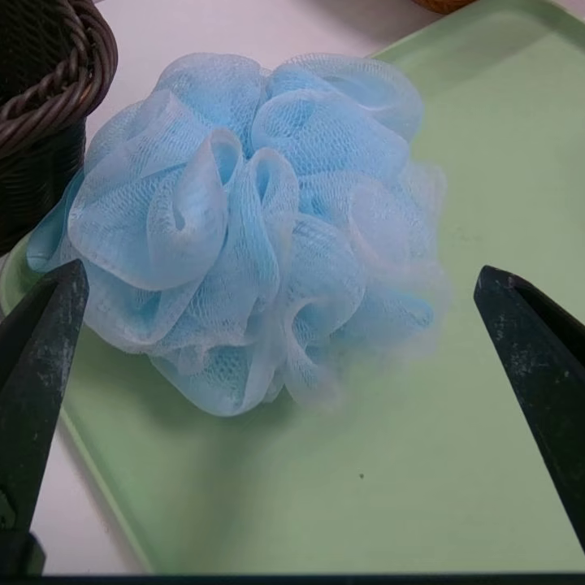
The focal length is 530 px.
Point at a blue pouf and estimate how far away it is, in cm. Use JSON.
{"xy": [256, 228], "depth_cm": 14.4}
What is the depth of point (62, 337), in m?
0.11
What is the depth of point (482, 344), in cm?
23.7
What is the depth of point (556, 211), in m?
0.27
